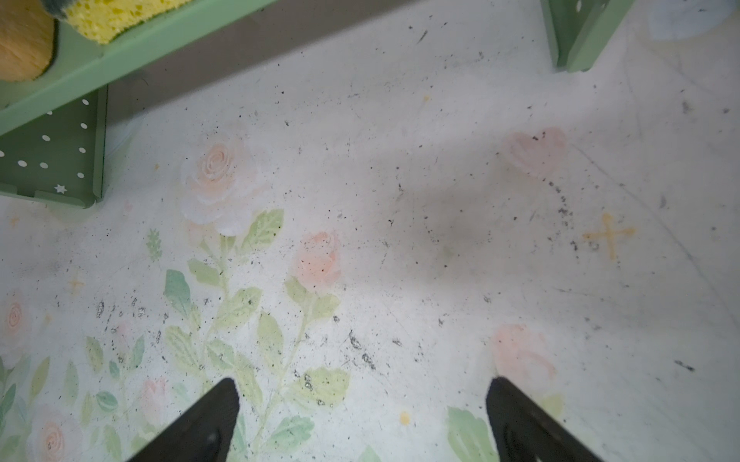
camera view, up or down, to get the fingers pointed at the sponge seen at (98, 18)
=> up
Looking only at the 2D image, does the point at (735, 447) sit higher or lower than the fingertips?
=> Lower.
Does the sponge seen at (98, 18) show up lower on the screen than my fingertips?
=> No.
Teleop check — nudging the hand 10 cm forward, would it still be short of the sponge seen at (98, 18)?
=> No.
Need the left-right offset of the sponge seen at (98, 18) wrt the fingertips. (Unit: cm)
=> left: 11.1
